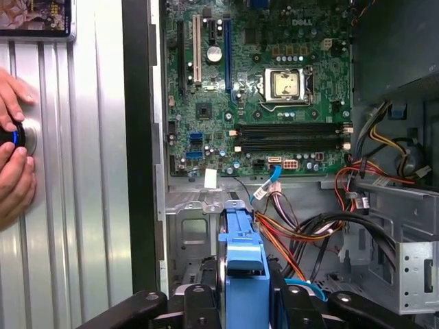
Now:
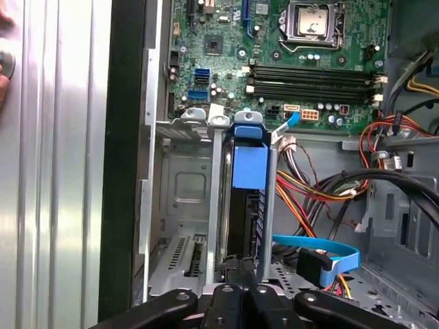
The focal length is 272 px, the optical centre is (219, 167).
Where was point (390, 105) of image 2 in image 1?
[358, 149]
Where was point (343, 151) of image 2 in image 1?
[322, 189]
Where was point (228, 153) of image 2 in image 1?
[222, 227]
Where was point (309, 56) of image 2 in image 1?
[286, 113]
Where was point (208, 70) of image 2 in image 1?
[201, 134]
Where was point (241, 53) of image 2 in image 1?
[227, 115]
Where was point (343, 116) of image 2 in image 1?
[319, 161]
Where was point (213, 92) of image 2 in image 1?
[207, 153]
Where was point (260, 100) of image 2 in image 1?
[247, 156]
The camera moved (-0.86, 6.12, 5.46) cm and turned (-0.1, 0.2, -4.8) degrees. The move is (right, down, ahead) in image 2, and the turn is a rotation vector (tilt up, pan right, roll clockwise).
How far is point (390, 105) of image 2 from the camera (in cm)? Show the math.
In image 1: (358, 149)
Lens distortion: small
Corrected for the turn = (358, 149) rotated by (0.1, -0.2, 4.8) degrees = (358, 160)
Disparity in y = 160 - 105 = 55 px
Pixels from centre = 160 - 167 = -7 px
Depth = (focal length * move down - pixels from centre * move ahead) / disparity = (272 * 6.12 - (-7) * 5.46) / 55 = (1664.64 - (-38.22)) / 55 = 1702.86 / 55 = 31.0 cm
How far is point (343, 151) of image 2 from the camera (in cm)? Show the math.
In image 1: (322, 189)
Lens distortion: small
Corrected for the turn = (322, 189) rotated by (0.1, -0.2, 4.8) degrees = (319, 197)
Disparity in y = 197 - 151 = 46 px
Pixels from centre = 197 - 167 = 30 px
Depth = (focal length * move down - pixels from centre * move ahead) / disparity = (272 * 6.12 - 30 * 5.46) / 46 = (1664.64 - 163.8) / 46 = 1500.84 / 46 = 32.6 cm
